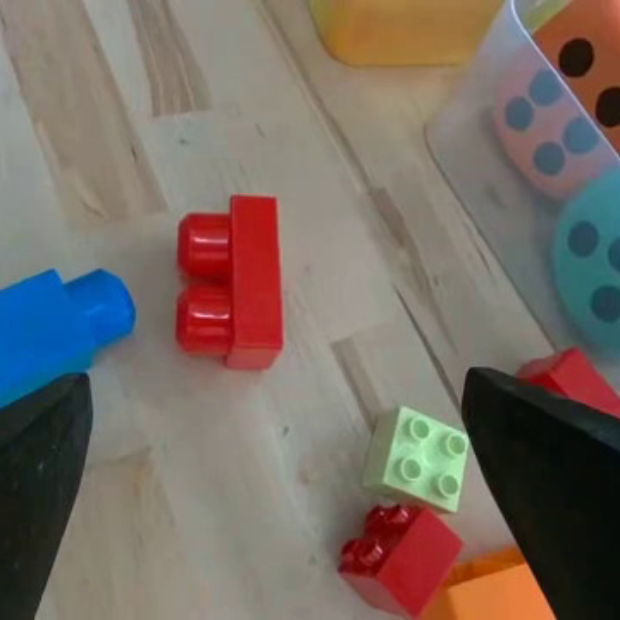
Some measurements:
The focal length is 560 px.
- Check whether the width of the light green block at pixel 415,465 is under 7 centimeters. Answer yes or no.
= Yes
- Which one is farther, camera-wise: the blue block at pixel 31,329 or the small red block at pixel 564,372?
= small red block
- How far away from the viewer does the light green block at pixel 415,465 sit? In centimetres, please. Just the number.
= 20.8
